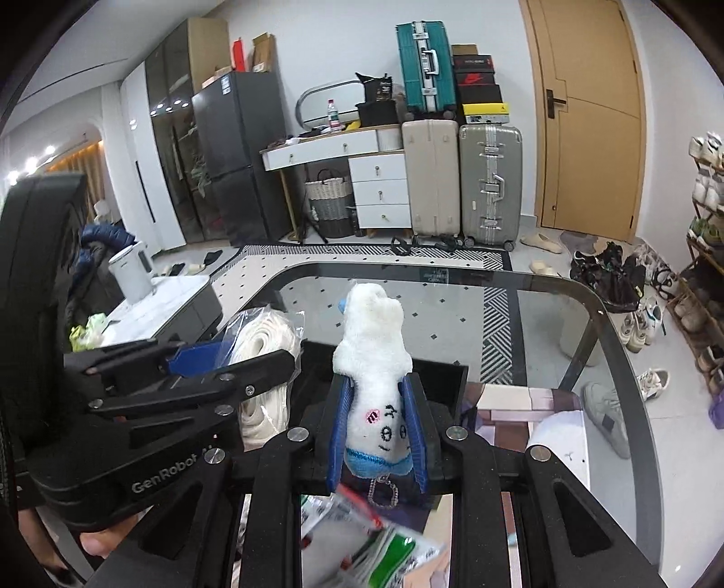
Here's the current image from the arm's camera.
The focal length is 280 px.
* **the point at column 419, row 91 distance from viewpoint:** 1.13 m
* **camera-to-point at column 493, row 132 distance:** 1.11 m
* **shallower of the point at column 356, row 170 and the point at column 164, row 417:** the point at column 164, row 417
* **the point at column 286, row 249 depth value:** 1.91 m
